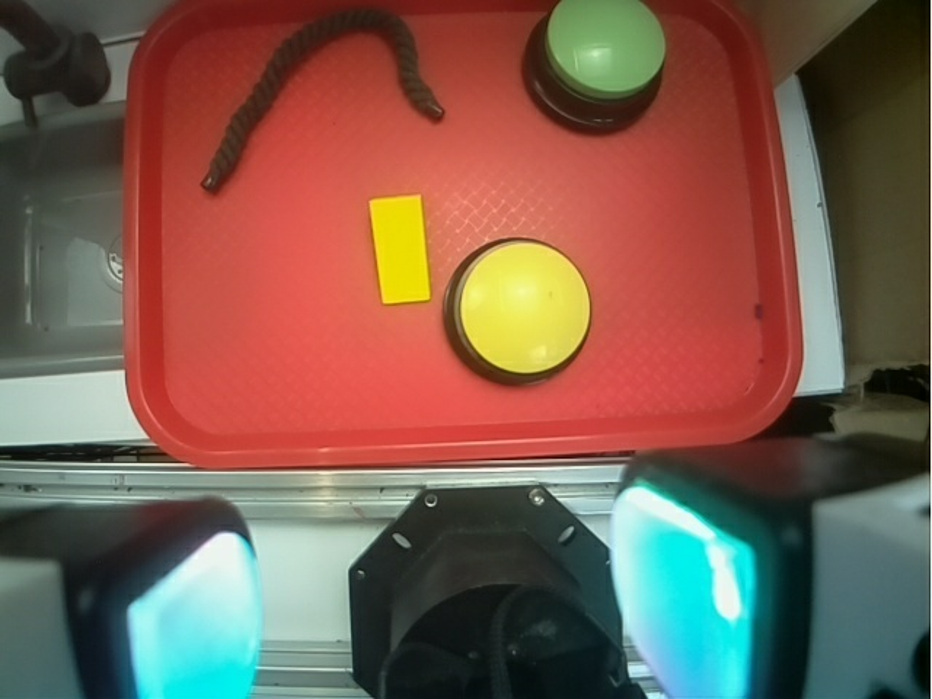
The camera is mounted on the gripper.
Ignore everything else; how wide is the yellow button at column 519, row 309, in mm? 74 millimetres.
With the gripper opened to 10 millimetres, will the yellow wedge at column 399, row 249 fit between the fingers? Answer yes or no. No.
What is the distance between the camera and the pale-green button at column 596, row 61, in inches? 10.4 inches.
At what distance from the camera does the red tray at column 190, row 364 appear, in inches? 11.3 inches.
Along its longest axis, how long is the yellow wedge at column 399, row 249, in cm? 6.2 centimetres.
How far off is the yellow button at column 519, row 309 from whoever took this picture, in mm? 263 millimetres.
